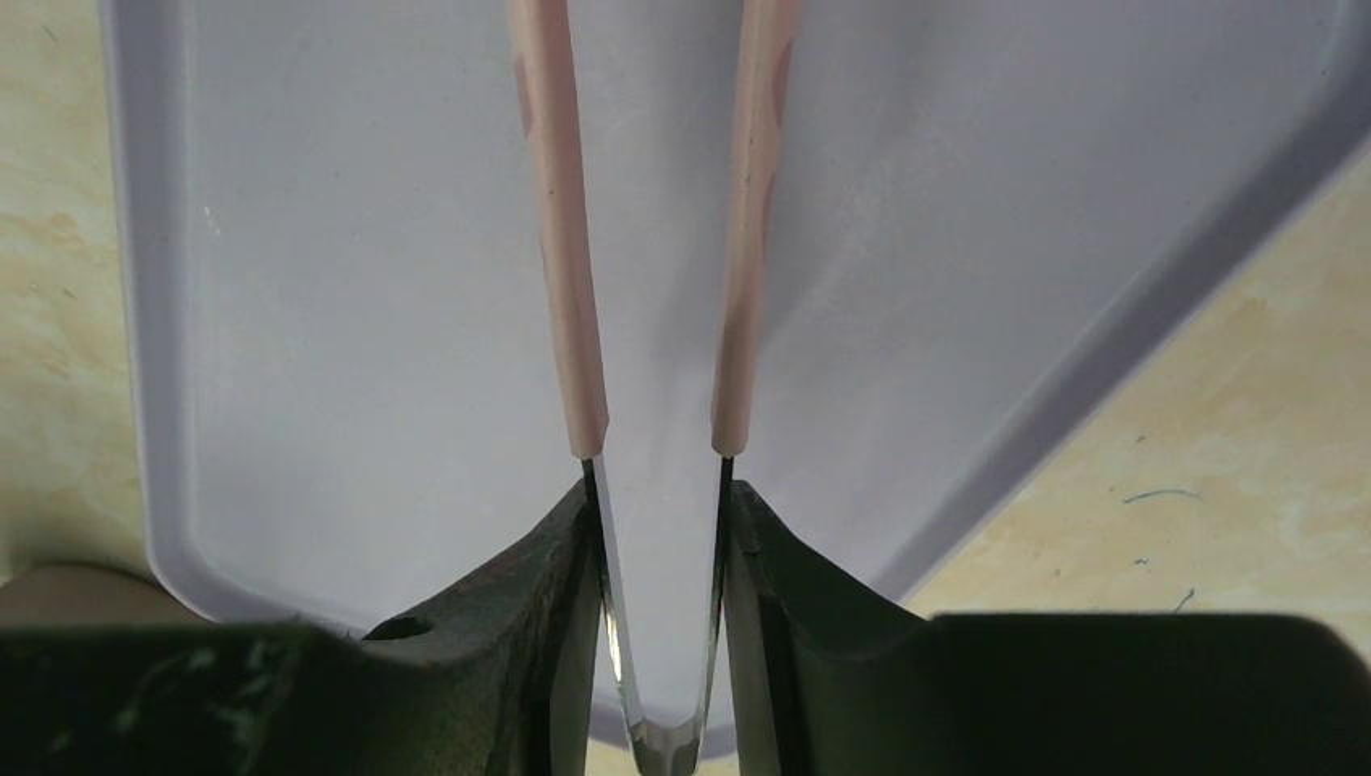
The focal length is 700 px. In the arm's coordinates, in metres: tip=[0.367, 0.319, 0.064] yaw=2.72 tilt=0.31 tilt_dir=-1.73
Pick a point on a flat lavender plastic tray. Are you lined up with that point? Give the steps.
Flat lavender plastic tray: pixel (322, 244)
Going straight down, the gripper lands at: (683, 384)
Offset right in the image ≈ -0.088 m
Offset up in the image ≈ 0.036 m
Image right, in the arm's axes = (cos(yaw), sin(yaw)) = (cos(2.72), sin(2.72)) = (-0.912, 0.409)
Image up, in the arm's axes = (-sin(yaw), cos(yaw)) = (-0.409, -0.912)
Move = offset right × image right + offset up × image up = -0.088 × (-0.912, 0.409) + 0.036 × (-0.409, -0.912) = (0.066, -0.069) m
Target = tip + move = (0.367, 0.319) + (0.066, -0.069) = (0.433, 0.250) m
Length of the move = √(0.066² + (-0.069)²) = 0.095 m
Lined up (within 0.02 m)? 0.095 ≥ 0.02, so no
